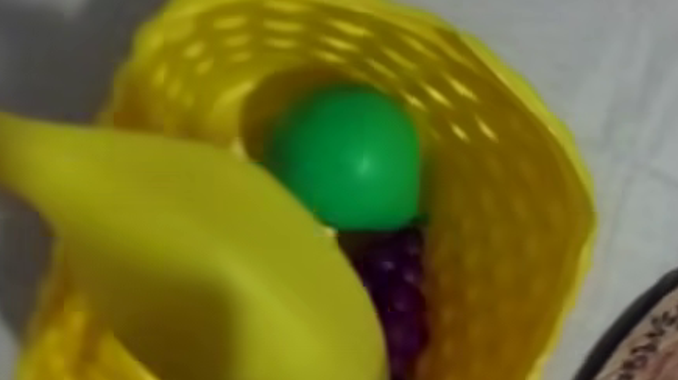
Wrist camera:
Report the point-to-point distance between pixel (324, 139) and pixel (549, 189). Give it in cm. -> ~9.9 cm.
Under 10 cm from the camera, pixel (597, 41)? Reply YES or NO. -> NO.
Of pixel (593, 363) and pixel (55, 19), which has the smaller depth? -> Pixel (55, 19).
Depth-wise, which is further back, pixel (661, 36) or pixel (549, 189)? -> Pixel (661, 36).
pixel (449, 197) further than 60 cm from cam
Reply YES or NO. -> NO.
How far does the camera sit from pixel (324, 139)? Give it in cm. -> ~26.0 cm.
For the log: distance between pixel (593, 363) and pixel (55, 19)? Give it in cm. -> ~37.0 cm.
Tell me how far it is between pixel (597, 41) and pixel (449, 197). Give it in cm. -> ~13.8 cm.
